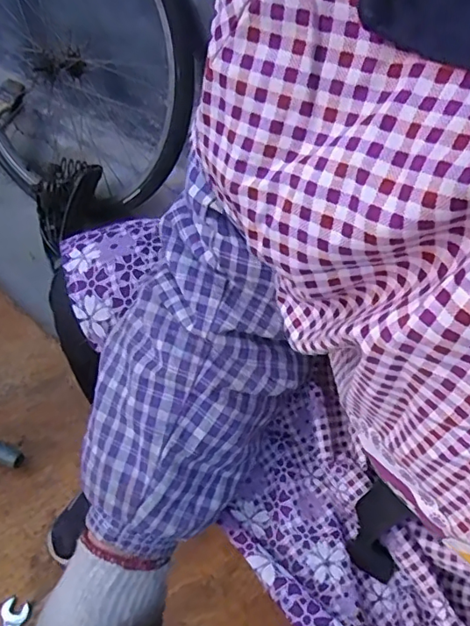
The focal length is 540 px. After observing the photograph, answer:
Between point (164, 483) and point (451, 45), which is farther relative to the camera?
point (164, 483)

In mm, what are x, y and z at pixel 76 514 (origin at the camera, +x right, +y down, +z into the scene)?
(-217, 275, 744)

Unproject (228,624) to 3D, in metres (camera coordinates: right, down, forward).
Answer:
(-0.009, 0.401, 0.713)

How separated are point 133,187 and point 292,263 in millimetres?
964

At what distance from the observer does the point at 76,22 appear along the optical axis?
1.067 meters

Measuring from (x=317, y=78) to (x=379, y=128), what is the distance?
2.8 cm

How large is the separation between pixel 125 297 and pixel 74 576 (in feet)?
0.656

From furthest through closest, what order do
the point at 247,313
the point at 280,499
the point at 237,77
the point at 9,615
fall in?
1. the point at 9,615
2. the point at 280,499
3. the point at 247,313
4. the point at 237,77

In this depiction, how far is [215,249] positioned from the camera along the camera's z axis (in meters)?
0.306

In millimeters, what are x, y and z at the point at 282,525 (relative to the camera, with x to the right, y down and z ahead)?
(35, 159, 415)

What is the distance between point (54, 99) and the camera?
47.87 inches

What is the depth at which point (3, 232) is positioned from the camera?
117.8cm

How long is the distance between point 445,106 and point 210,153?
0.277ft

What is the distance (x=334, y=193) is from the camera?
0.537ft

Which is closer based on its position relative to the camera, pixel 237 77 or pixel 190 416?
pixel 237 77

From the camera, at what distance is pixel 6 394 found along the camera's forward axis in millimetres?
893

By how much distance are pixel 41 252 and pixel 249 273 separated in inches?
37.86

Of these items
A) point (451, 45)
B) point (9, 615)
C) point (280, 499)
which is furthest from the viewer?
point (9, 615)

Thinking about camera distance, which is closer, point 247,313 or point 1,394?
point 247,313

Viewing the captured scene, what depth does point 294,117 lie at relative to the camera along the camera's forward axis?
17.2 cm

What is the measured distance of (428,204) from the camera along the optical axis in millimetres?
141

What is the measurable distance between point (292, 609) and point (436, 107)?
335 mm

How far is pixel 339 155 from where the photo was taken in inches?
6.37
